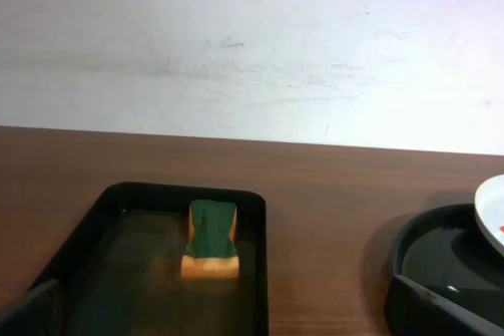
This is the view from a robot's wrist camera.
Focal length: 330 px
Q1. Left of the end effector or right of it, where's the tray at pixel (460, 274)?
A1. right

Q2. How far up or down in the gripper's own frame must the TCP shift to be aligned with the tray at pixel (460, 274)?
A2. down: 6.3 inches

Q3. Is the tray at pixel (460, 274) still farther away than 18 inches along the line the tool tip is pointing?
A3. no

